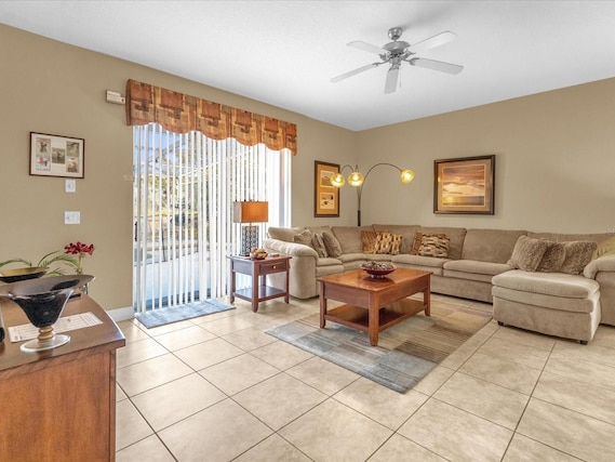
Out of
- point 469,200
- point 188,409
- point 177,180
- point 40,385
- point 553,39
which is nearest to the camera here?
point 40,385

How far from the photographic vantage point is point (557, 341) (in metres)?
2.99

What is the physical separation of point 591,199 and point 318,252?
3497 mm

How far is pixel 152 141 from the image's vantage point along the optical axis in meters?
3.69

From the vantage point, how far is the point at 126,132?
135 inches

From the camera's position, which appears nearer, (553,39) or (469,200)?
(553,39)

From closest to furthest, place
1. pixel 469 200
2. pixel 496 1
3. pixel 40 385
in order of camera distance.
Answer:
pixel 40 385 < pixel 496 1 < pixel 469 200

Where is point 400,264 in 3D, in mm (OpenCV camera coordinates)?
(1408, 509, 4906)

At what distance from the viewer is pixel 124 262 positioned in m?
3.45

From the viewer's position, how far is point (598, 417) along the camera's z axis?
1886mm

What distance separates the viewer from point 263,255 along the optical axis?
3.95 m

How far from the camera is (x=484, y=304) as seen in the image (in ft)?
13.5

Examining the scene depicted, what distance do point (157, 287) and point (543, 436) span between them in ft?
12.1

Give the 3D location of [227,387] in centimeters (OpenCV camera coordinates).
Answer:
(-54, 105, 216)

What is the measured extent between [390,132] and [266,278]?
348 cm

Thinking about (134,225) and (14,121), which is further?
(134,225)

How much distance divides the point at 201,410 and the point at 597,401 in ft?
8.02

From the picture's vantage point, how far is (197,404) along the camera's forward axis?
1.98m

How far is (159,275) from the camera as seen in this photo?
12.4ft

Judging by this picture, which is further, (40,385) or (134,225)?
(134,225)

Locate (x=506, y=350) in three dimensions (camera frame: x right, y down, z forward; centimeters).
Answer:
(171, 102, 280)

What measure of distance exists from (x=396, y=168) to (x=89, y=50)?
15.2 ft

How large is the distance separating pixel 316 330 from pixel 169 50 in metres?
3.13
